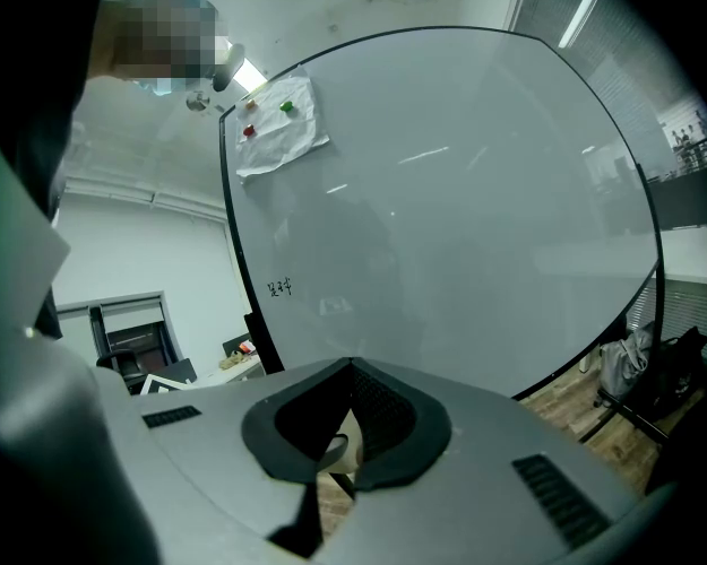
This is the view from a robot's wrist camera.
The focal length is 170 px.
Looking at this photo, what's the depth of the spot at pixel (x=293, y=289)? [m]
Answer:
~0.275 m
Give the depth of the spot at pixel (x=220, y=289) relative to the camera. [m]
Answer:
~2.014 m
How far does the spot at pixel (x=351, y=275) lie from the point of view of this shot? [m]
Answer:
~0.253 m
Tell me how far into the scene the spot at pixel (x=318, y=220) sits, measured from the camera. [m]
Answer:
~0.256 m
The spot at pixel (x=490, y=156) and the spot at pixel (x=231, y=312): which one is nearer to the camera?
Answer:
the spot at pixel (x=490, y=156)
distance from camera to the spot at pixel (x=199, y=233)? [m]
Answer:
~1.927 m
